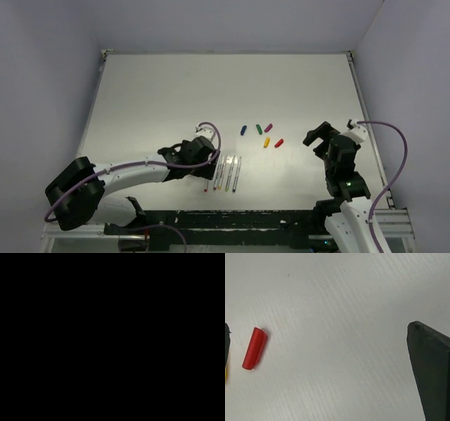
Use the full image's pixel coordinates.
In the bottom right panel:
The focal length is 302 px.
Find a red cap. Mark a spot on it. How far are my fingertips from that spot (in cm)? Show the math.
Where the fingertips would meet: at (317, 328), depth ~ 15.0 cm
Red cap: at (254, 348), depth ~ 29.4 cm
Ahead = object depth - fingertip depth = 29.4 - 15.0 = 14.4 cm
Right of the fingertips ~ -6.3 cm
Down from the fingertips ~ 3.4 cm
Straight-line distance = sqrt(ahead**2 + right**2 + down**2) = sqrt(14.4**2 + (-6.3)**2 + 3.4**2) = 16.1 cm
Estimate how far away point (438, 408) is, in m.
0.112
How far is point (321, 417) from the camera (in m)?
0.265
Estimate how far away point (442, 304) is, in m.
0.242
